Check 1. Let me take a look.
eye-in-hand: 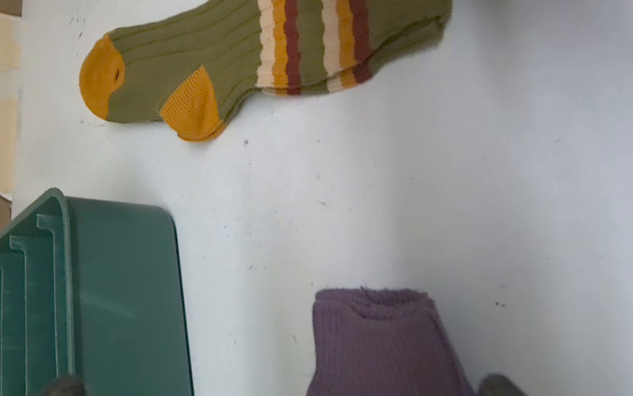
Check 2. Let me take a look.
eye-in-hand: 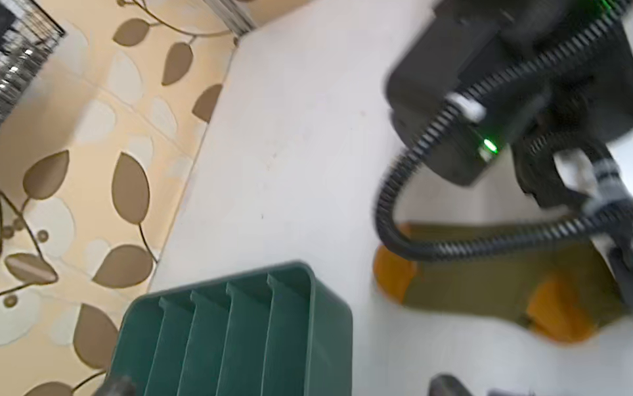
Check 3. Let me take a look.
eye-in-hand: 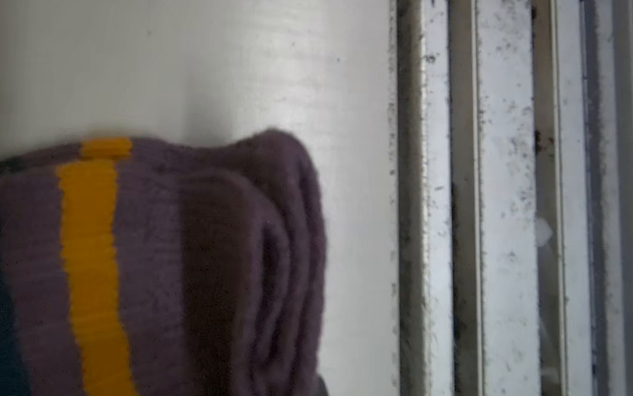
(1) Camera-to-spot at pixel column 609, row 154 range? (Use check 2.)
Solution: Close to 25.9 cm.
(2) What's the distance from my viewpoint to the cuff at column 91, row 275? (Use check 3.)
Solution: Estimated at 8.0 cm.
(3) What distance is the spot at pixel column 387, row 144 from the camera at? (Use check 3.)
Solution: I'd say 11.6 cm.
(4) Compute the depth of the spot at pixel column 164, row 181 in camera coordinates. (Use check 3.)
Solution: Roughly 8.4 cm from the viewpoint.
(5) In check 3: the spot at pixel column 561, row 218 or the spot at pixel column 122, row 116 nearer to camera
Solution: The spot at pixel column 122, row 116, I think.
